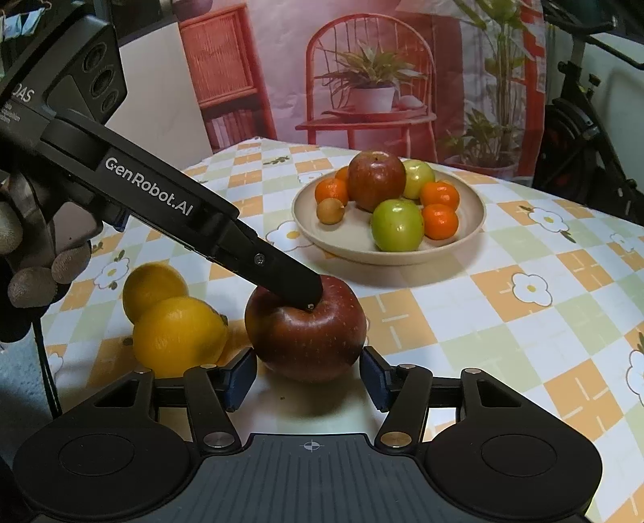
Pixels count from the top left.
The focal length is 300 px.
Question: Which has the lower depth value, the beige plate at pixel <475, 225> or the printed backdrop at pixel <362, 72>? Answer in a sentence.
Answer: Depth-wise, of the beige plate at pixel <475, 225> and the printed backdrop at pixel <362, 72>, the nearer is the beige plate.

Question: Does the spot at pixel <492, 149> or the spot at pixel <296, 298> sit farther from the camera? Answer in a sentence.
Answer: Comparing the spot at pixel <492, 149> with the spot at pixel <296, 298>, the object at greater depth is the spot at pixel <492, 149>.

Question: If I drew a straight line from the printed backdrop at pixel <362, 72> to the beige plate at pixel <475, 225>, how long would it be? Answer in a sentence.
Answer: The direct distance between the printed backdrop at pixel <362, 72> and the beige plate at pixel <475, 225> works out to 758 mm.

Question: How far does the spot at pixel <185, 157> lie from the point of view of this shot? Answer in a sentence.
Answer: The camera sees the spot at pixel <185, 157> at a depth of 1168 mm.

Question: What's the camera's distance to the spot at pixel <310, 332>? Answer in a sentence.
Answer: The scene depth at the spot at pixel <310, 332> is 127 mm.

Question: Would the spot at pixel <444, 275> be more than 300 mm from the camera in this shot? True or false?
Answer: False

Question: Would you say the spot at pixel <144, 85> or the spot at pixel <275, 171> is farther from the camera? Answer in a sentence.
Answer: Depth comparison of the spot at pixel <144, 85> and the spot at pixel <275, 171>: the farther is the spot at pixel <144, 85>.

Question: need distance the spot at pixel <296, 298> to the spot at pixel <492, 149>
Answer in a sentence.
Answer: The distance separating the spot at pixel <296, 298> and the spot at pixel <492, 149> is roughly 1147 mm.

